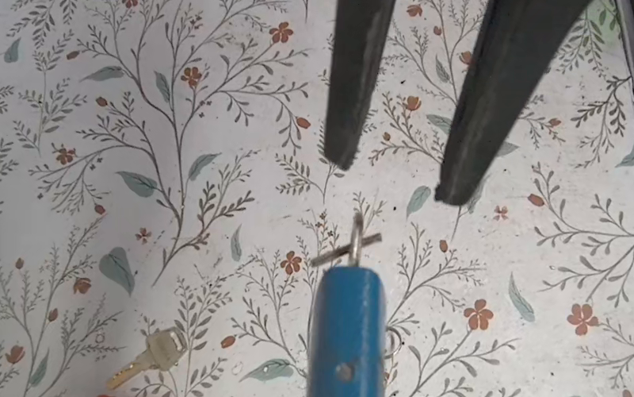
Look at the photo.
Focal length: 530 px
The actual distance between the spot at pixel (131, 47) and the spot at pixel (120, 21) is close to 0.03 m.
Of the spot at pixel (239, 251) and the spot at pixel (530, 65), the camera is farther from the spot at pixel (239, 251).
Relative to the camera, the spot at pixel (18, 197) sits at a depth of 0.38 m.
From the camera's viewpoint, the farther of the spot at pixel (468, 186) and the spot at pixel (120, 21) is the spot at pixel (120, 21).
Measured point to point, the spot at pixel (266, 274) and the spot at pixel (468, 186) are 0.26 m apart.
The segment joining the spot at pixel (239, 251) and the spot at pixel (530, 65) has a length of 0.28 m.
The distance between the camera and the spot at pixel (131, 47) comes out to 0.44 m.
